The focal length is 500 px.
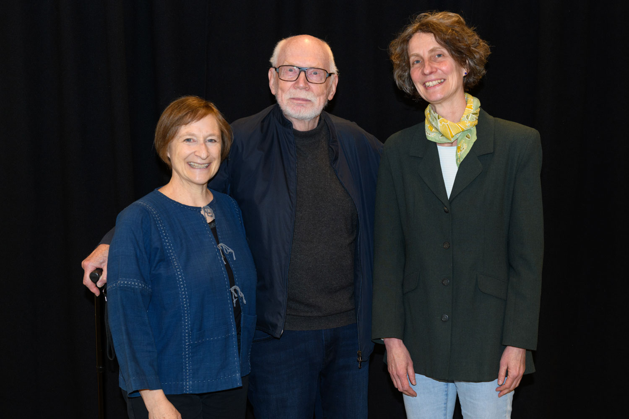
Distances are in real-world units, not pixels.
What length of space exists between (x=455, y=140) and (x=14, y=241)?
2.20 meters

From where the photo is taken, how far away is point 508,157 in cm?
173

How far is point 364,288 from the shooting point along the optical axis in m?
2.01

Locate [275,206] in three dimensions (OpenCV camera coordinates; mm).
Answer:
(-153, -12, 1948)

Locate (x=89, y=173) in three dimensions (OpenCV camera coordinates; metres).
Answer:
(-1.18, -0.19, 2.61)

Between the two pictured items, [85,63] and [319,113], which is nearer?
[319,113]

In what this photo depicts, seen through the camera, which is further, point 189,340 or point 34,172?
point 34,172

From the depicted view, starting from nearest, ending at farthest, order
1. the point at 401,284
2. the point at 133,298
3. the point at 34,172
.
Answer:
the point at 133,298, the point at 401,284, the point at 34,172

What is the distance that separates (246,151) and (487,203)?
96cm

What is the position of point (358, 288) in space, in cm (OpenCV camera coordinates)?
(18, 32, 202)

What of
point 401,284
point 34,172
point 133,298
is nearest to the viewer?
point 133,298

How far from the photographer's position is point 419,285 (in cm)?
182

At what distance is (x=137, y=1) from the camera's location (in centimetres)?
262

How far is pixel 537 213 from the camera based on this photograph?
1.70 meters

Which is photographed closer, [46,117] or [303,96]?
[303,96]

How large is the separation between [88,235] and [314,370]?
1.42 meters

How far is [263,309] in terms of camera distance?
1935mm

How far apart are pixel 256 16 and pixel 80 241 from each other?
4.97 feet

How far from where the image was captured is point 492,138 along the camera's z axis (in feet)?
5.78

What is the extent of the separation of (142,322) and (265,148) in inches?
32.8

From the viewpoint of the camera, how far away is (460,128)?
1782 mm

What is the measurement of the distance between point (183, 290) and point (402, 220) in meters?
0.83

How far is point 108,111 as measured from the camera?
102 inches
